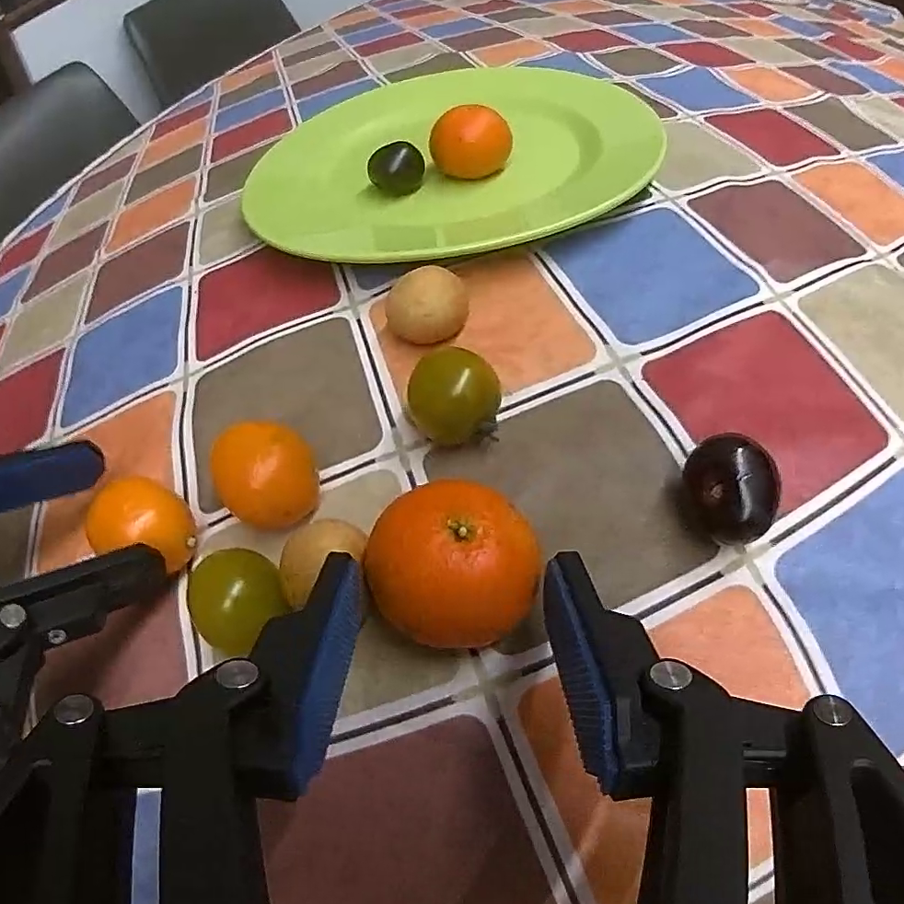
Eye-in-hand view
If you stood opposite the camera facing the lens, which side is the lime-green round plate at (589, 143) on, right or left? left
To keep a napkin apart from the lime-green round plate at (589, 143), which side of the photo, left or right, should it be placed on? left
